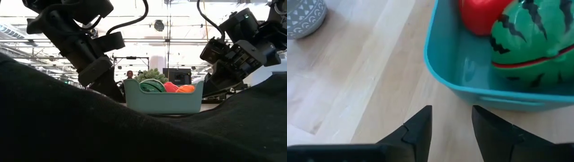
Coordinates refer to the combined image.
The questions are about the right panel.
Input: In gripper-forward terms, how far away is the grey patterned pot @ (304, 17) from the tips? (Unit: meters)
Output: 0.13 meters in the pointing direction.
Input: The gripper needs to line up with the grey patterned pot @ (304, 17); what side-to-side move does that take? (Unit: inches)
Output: From here, 8 inches left.
